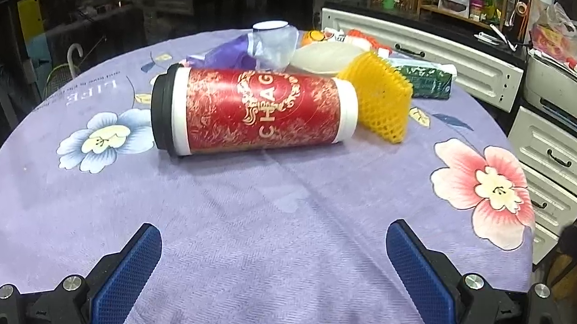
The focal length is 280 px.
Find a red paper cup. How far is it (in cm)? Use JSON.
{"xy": [254, 112], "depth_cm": 22.8}
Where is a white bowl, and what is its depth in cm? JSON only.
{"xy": [323, 57], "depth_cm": 29.1}
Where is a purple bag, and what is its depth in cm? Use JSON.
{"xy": [222, 57], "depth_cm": 27.7}
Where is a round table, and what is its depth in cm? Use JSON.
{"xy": [227, 226], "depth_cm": 19.9}
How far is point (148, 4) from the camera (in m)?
2.01
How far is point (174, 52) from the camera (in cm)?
55.1
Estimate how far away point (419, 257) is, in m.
0.08
